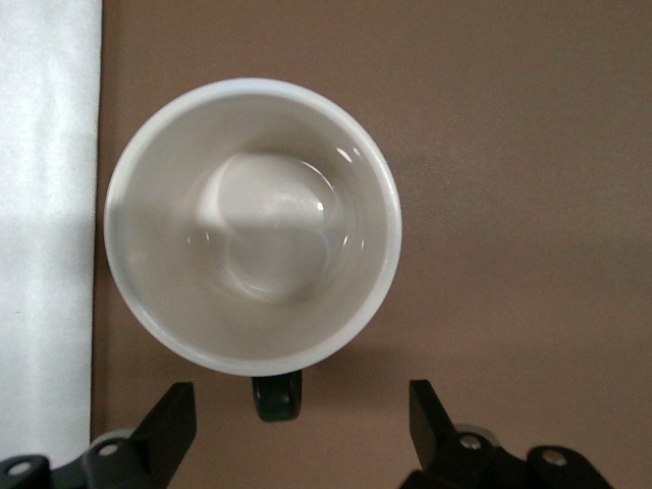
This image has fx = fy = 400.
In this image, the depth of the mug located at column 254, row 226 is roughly 0.210 metres.
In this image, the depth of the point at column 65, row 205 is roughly 0.206 metres.
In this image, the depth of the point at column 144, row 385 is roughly 0.217 metres.
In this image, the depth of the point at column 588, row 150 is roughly 0.215 metres.
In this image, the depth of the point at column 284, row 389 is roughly 0.163 metres.
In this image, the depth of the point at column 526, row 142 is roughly 0.213 metres.
